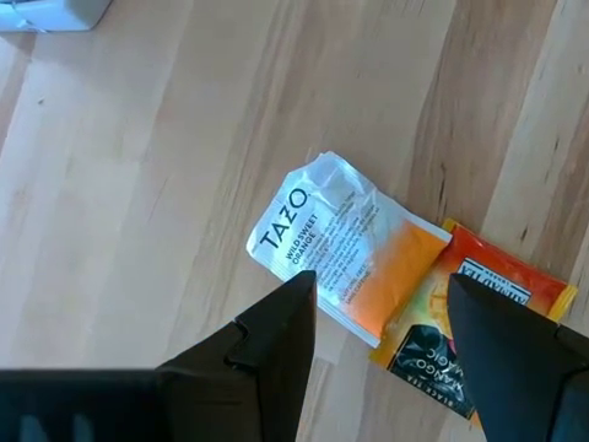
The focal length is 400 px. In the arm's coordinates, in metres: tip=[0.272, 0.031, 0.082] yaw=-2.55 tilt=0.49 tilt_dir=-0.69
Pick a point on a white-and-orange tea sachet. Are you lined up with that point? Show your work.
White-and-orange tea sachet: pixel (349, 260)
Going straight down, the gripper lands at: (399, 284)
Offset right in the picture ≈ -0.023 m
Offset up in the picture ≈ 0.011 m
Picture right, in the arm's axes = (cos(yaw), sin(yaw)) = (cos(-2.55), sin(-2.55)) = (-0.830, -0.558)
Picture up, in the arm's axes = (-sin(yaw), cos(yaw)) = (0.558, -0.830)
Move = offset right · picture right + offset up · picture up = -0.023 · (-0.830, -0.558) + 0.011 · (0.558, -0.830) = (0.025, 0.004) m
New position = tip + move = (0.272, 0.031) + (0.025, 0.004) = (0.297, 0.035) m
Distance to move = √(0.025² + 0.004²) = 0.025 m
Lined up (within 0.02 m)? 0.025 ≥ 0.02, so no
